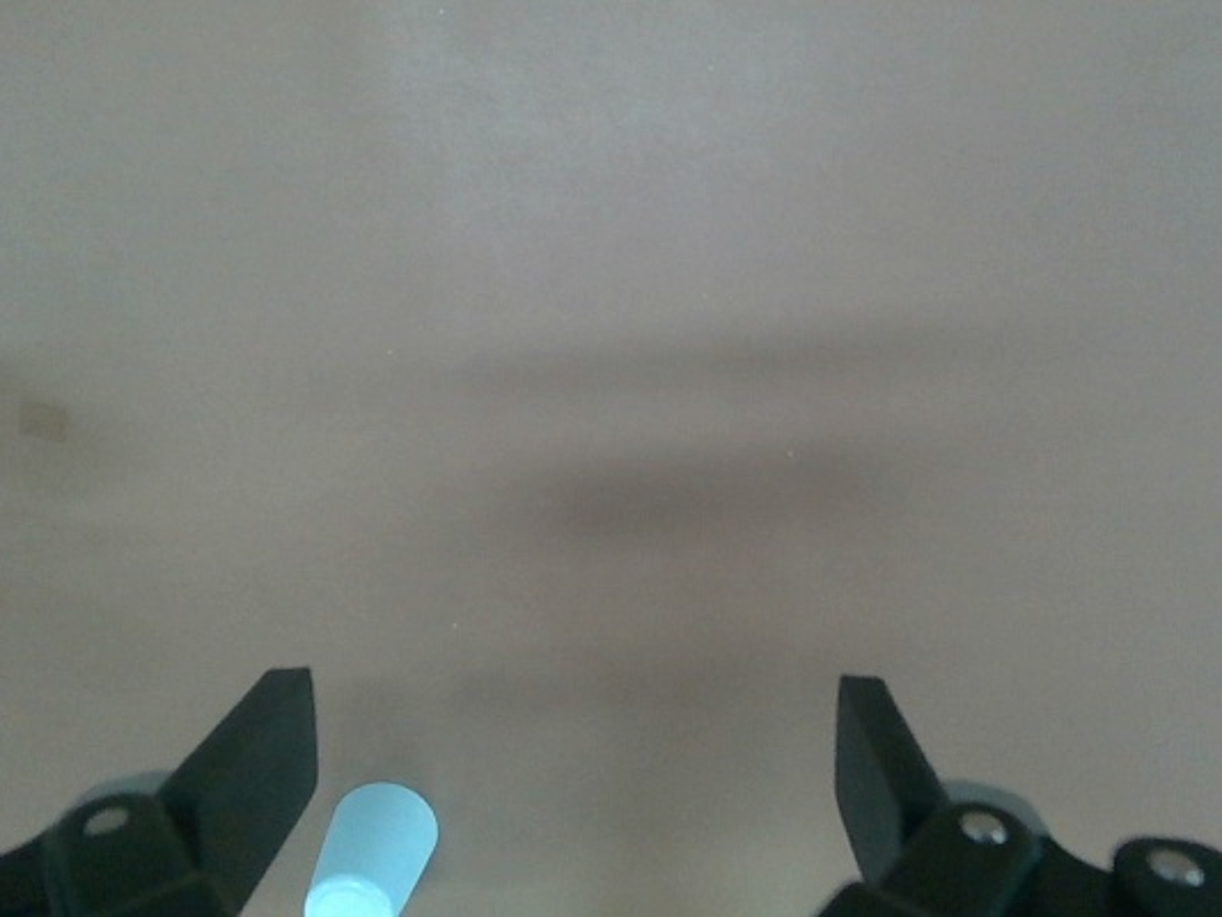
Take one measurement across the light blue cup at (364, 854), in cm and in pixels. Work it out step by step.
True span ≈ 7.0 cm
Edge pixels: (323, 840), (423, 874)
Apparent span = √((423 - 323)² + (874 - 840)²) = 106 px
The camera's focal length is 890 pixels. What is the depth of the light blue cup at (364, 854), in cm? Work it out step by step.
Depth = focal length · true span / apparent span = 890 · 7.0 / 106 = 58.8 cm
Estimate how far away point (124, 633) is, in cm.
60.7
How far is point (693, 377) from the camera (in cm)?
57.5
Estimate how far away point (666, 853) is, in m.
0.64
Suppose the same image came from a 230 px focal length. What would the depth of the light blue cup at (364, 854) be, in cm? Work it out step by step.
Depth = focal length · true span / apparent span = 230 · 7.0 / 106 = 15.2 cm
